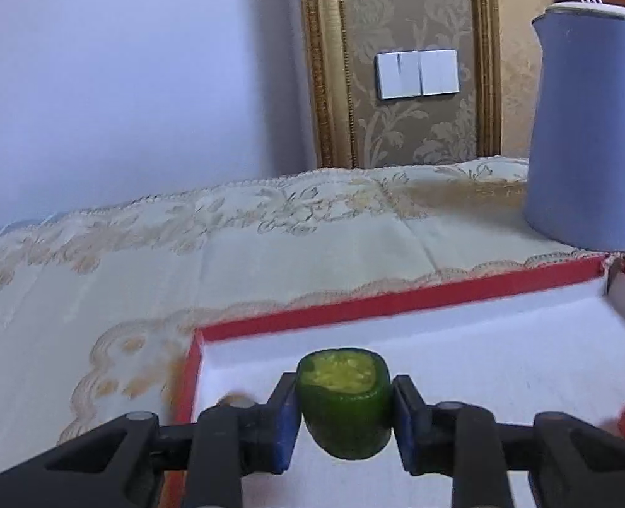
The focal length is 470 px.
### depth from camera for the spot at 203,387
28.2 cm.

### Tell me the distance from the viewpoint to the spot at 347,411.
12.6 cm.

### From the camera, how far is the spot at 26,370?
32.5 cm.

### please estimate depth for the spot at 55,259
50.0 cm.

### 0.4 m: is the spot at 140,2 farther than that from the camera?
Yes.

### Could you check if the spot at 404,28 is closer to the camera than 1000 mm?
Yes.

